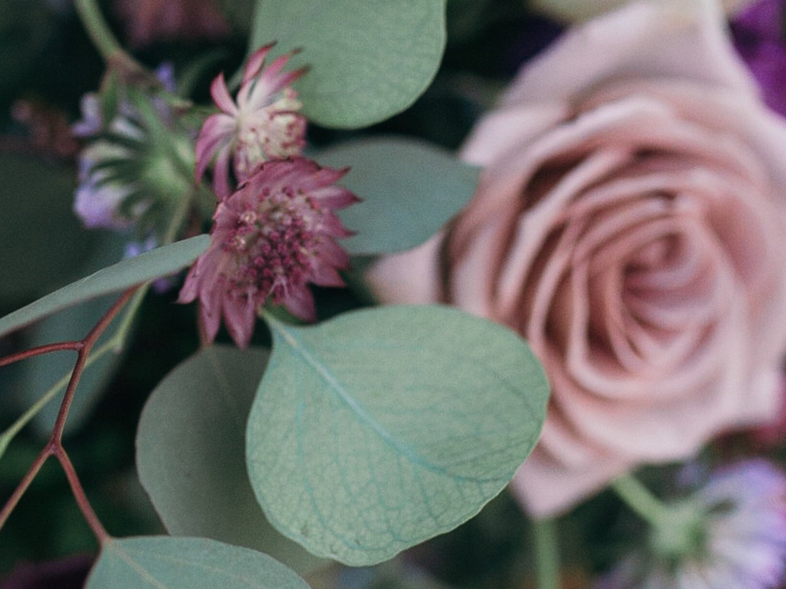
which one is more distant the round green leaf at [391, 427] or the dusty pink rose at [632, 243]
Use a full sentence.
Depth comparison of the round green leaf at [391, 427] and the dusty pink rose at [632, 243]: the farther is the dusty pink rose.
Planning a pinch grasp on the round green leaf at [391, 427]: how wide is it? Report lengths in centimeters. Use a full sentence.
A grasp on the round green leaf at [391, 427] requires a jaw opening of about 4.1 centimetres.
